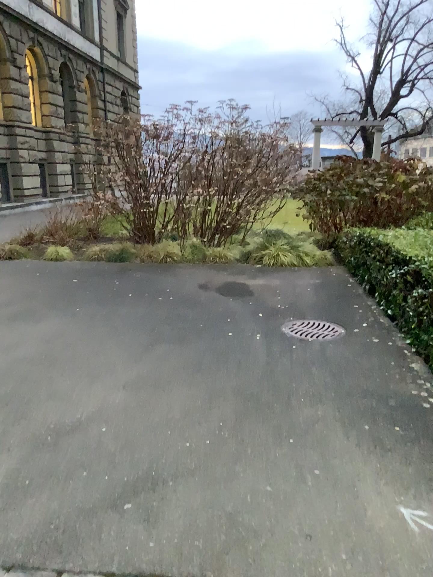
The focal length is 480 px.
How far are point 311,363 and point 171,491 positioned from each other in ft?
6.39

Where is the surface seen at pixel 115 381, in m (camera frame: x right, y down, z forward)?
(-0.75, 0.74, 3.57)

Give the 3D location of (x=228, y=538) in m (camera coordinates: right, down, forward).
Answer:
(0.05, 1.10, 2.05)

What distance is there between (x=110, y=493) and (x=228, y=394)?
1.25 meters

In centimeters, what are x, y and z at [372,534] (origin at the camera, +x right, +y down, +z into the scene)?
(68, 109, 207)

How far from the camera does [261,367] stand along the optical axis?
3.88m

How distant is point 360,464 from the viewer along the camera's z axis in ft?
8.43

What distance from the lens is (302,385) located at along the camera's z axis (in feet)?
11.6

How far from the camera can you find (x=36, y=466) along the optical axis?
2.53 m

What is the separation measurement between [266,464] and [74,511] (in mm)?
996

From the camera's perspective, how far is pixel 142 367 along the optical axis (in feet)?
12.6

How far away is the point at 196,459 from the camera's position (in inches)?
103

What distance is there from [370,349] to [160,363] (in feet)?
6.07

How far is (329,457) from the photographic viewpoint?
2.63m

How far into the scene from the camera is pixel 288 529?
2098 millimetres

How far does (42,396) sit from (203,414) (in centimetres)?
112

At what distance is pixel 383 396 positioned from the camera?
335 cm
